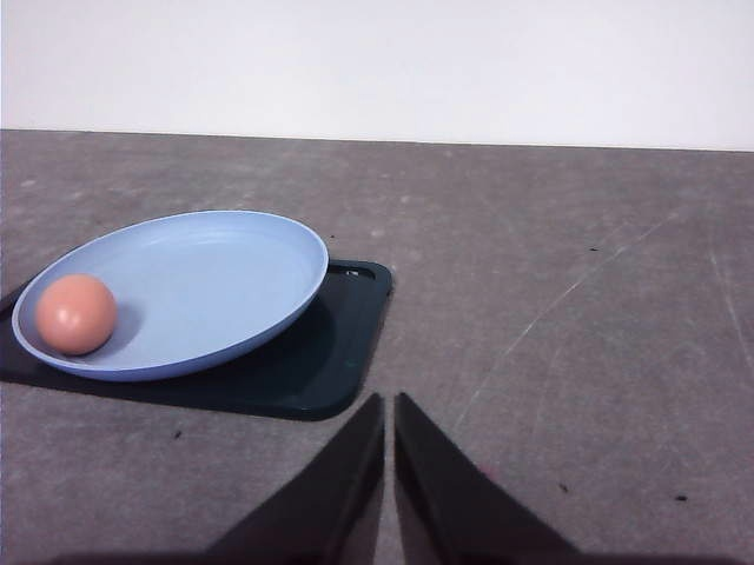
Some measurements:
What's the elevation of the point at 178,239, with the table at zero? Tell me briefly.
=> Its height is 2.0 cm.
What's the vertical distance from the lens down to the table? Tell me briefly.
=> The camera is at 21.5 cm.
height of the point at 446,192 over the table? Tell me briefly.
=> It's 0.0 cm up.
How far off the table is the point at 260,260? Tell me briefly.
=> Its height is 1.5 cm.
